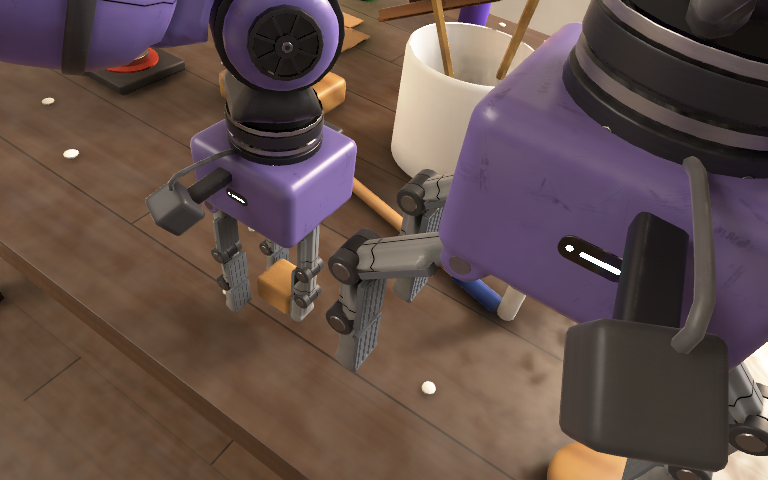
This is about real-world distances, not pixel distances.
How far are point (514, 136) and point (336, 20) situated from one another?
179mm

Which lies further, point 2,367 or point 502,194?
point 2,367

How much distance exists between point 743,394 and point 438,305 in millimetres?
378

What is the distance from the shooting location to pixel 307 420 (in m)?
0.434

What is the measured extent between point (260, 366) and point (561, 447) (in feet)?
0.933

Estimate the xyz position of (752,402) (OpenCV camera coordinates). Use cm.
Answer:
(12.6, 5.5, 16.9)

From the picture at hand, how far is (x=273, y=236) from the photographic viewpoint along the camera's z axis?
33.9cm

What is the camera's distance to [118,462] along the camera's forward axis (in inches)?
42.48

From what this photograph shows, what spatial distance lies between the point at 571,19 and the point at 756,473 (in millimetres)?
1959

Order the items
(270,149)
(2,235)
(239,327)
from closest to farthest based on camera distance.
(270,149) → (239,327) → (2,235)

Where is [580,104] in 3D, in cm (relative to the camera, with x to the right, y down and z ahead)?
(4.9, -3.4, 12.5)

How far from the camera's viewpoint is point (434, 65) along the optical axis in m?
0.711

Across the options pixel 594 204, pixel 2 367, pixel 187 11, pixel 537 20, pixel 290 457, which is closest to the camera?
pixel 594 204

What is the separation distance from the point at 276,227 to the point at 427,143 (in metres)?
0.344

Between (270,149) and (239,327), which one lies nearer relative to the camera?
(270,149)

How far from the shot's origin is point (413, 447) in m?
0.430

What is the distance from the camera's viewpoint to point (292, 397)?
1.466 feet

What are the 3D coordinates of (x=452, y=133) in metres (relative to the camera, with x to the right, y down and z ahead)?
(0.083, -0.130, 0.604)

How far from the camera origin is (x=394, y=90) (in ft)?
2.787

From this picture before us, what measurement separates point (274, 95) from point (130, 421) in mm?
1119

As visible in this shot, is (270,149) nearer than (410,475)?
Yes

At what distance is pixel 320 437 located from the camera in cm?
42.5

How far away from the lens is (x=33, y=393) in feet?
3.797
